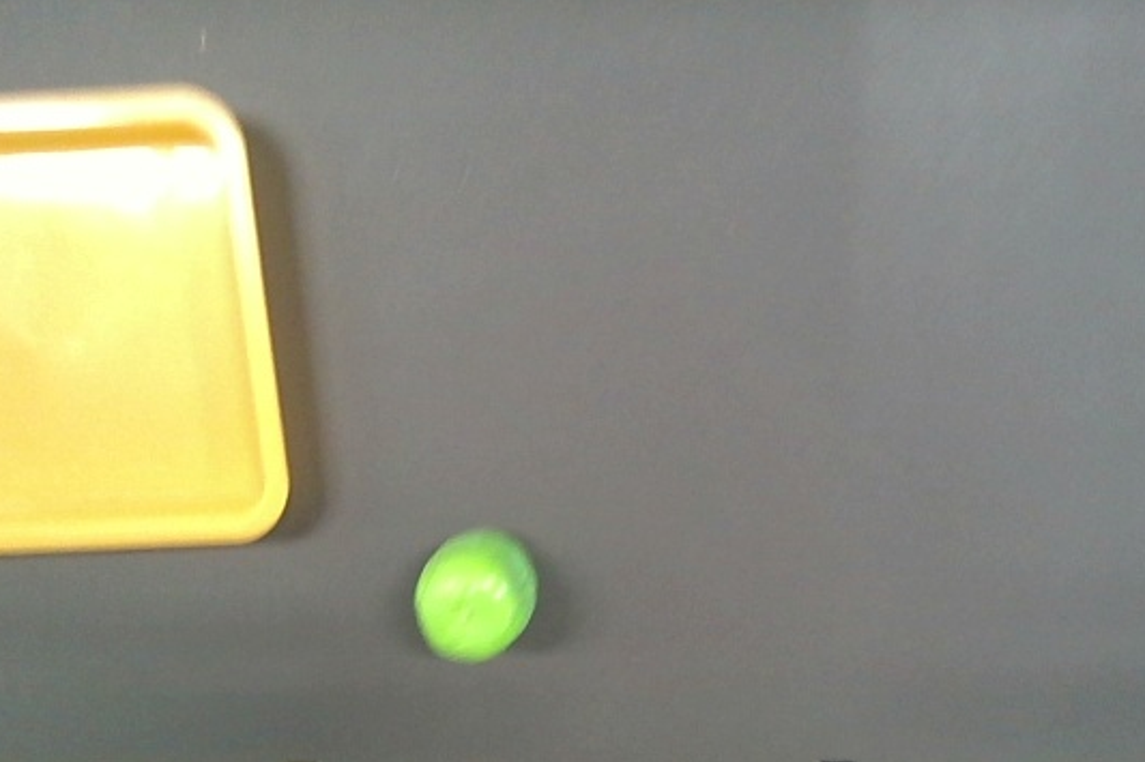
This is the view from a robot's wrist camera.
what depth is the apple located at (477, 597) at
0.492 metres
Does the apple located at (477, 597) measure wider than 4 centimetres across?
Yep
